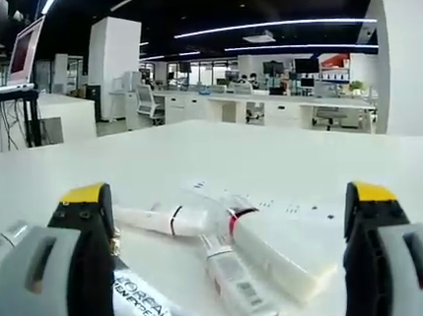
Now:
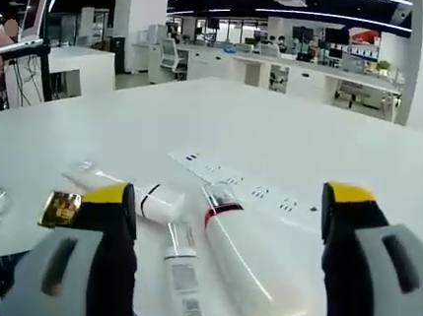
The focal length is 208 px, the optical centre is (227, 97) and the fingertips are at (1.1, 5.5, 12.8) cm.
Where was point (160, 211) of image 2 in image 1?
[188, 226]
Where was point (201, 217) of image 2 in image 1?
[226, 225]
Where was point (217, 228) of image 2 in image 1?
[243, 228]
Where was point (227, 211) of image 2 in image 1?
[246, 214]
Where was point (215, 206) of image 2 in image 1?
[234, 213]
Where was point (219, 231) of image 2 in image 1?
[246, 230]
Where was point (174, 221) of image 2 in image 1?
[203, 231]
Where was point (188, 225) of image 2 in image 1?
[217, 233]
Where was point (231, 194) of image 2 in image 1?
[244, 202]
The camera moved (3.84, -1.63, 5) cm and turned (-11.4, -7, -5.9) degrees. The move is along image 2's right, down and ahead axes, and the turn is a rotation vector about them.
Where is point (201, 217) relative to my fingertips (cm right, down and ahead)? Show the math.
In image 1: (226, 225)
Lens distortion: too large to triangulate
Depth ≈ 20.6 cm
Right of the camera ≈ -2.9 cm
Down from the camera ≈ 13.6 cm
From the fingertips = (right, down, depth) - fingertips = (-2.9, 13.6, 20.6) - (1.1, 5.5, 12.8) = (-4.0, 8.1, 7.8) cm
Between the fingers? no
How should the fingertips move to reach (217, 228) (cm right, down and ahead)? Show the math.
In image 1: (243, 228)
Lens distortion: large, but it has little effect on this depth
With the camera's turn undone = (243, 228) rotated by (11.4, 7, 5.9) degrees = (256, 179)
Shift in y = 179 - 228 = -49 px
Pixels from centre = 179 - 97 = 82 px
Depth = (focal length · move down - pixels from centre · move ahead) / shift = (208 · (-1.63) - 82 · 5) / (-49) = (-339.04 - 410) / (-49) = -749.04 / (-49) = 15.3 cm
Right of the camera ≈ -0.9 cm
Down from the camera ≈ 11.4 cm
From the fingertips = (right, down, depth) - fingertips = (-0.9, 11.4, 15.3) - (1.1, 5.5, 12.8) = (-2.0, 5.9, 2.5) cm
Between the fingers? no
